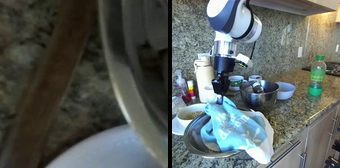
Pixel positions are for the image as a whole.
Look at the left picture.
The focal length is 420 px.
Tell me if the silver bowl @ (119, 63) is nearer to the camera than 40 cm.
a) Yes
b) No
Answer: a
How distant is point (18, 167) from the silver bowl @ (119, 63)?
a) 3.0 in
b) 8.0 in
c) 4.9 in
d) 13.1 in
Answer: c
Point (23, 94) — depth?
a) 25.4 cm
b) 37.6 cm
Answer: a
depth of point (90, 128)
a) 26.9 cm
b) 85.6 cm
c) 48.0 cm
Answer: a
